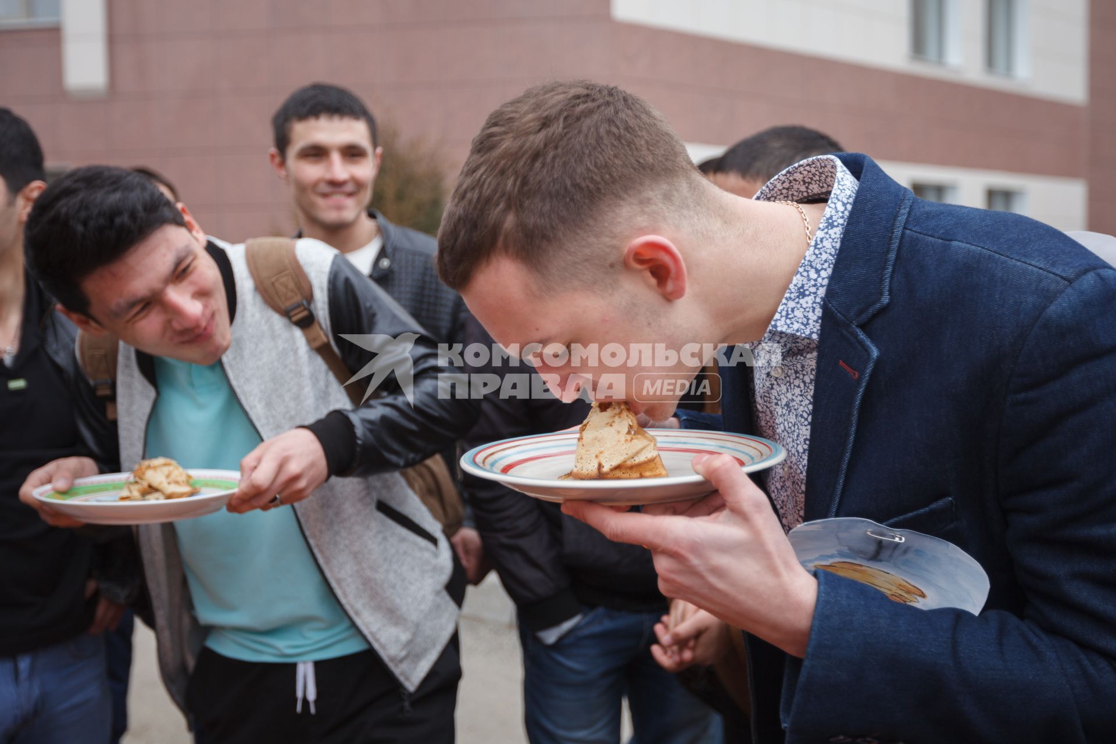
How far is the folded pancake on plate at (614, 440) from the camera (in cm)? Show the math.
Opposite edges: (563, 476), (666, 475)
True span ≈ 20.7 cm
Span in the image = √((666 − 563)² + (476 − 475)²) = 103 px
Focal length ≈ 860 px
Distance = focal length × true span ÷ span in the image = 860 × 20.7 ÷ 103 = 172.8 cm
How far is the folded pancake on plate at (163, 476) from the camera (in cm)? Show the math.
Opposite edges: (120, 494), (197, 491)
True span ≈ 20.1 cm
Span in the image = √((197 − 120)² + (494 − 491)²) = 77 px
Distance = focal length × true span ÷ span in the image = 860 × 20.1 ÷ 77 = 224.5 cm
